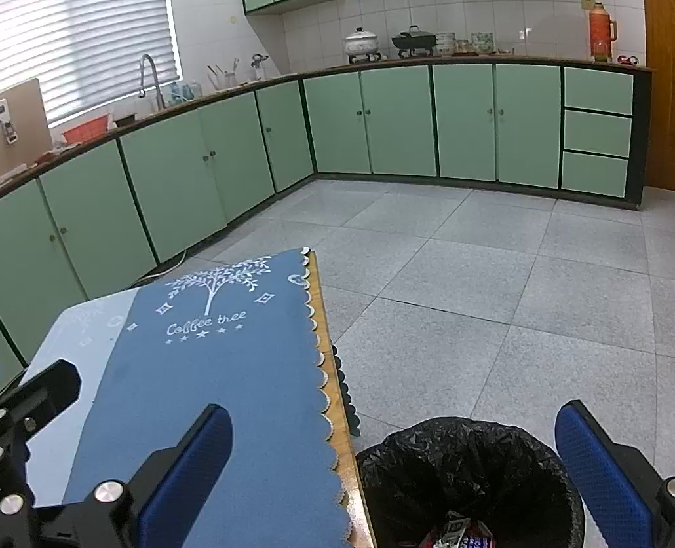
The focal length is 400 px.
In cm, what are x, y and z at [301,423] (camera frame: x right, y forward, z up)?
(-4.0, 39.0, -15.1)

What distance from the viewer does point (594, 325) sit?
1092 millimetres

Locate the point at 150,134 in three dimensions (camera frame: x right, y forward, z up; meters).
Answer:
(-0.938, 1.750, 0.682)

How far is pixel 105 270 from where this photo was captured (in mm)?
1698

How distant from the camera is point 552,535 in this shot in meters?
0.430

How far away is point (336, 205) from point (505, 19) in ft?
5.413

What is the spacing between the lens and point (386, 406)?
1.014 m

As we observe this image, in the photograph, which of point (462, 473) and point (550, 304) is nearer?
point (462, 473)

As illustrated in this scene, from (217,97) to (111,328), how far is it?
70.67 inches

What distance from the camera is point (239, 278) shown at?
2.212 feet

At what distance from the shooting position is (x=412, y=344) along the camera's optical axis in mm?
1206

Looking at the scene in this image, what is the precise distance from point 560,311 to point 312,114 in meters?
2.109

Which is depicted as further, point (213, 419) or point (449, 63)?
point (449, 63)

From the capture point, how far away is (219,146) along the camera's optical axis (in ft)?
6.975

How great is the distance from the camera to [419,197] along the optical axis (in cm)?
224.9

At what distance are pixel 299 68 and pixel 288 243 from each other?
6.322ft

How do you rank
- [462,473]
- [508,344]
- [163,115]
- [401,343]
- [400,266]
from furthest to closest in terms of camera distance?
[163,115], [400,266], [401,343], [508,344], [462,473]

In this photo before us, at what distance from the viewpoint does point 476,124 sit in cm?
203.0

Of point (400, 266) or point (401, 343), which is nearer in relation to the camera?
point (401, 343)

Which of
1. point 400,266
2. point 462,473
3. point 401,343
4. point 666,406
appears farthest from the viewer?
point 400,266

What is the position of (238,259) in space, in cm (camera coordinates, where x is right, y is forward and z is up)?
(-49.5, 196.4, 7.3)

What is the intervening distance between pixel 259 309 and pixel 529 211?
1.725m

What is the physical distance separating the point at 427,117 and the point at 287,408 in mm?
2138
